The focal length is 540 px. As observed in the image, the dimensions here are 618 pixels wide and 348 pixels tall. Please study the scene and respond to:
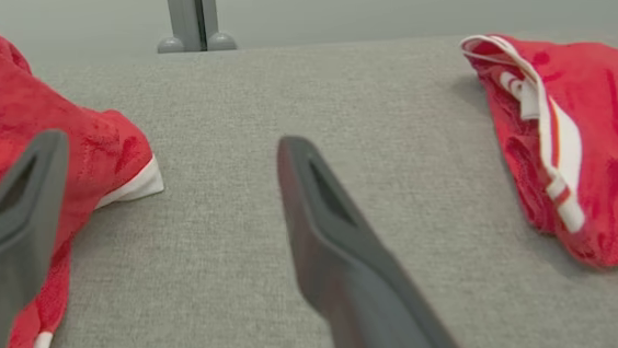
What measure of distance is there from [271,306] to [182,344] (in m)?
0.040

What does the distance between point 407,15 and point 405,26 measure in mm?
15

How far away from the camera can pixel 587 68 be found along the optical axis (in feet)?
1.043

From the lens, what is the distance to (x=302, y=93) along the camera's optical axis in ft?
1.209

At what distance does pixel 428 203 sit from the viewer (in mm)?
284

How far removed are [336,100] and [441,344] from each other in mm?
294

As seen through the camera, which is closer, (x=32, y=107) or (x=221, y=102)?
(x=32, y=107)

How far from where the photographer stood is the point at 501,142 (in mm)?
317

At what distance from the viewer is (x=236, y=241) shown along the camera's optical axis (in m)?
0.257

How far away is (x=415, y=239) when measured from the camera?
0.870 feet

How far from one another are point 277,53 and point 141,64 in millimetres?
111

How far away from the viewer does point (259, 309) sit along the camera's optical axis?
23.1 centimetres

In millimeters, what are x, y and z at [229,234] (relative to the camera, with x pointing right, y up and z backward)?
(-38, -29, -260)

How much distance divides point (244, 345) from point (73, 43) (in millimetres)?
622

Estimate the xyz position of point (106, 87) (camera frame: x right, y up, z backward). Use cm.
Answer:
(-15.2, 6.6, -38.4)

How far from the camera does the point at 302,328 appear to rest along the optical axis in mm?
225

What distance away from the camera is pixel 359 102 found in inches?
14.09

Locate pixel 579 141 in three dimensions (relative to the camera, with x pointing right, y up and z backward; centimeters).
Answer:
(11.6, 1.6, -26.8)

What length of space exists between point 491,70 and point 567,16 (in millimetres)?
458
